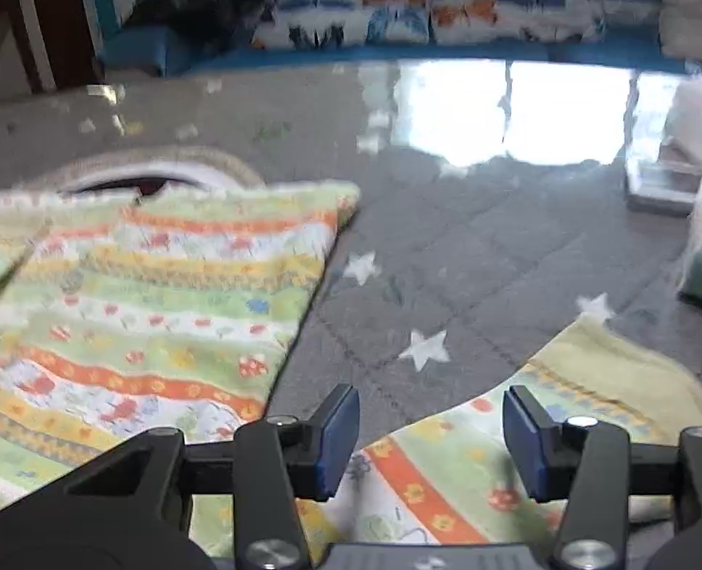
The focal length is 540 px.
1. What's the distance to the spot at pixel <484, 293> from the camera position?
264 mm.
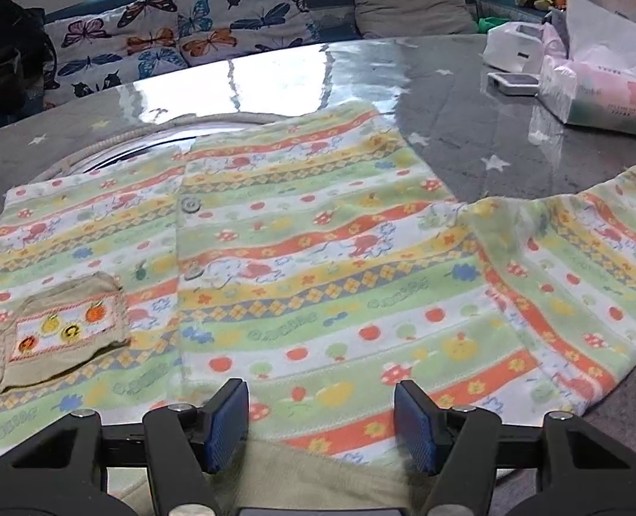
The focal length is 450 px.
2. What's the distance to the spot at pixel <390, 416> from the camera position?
163 mm.
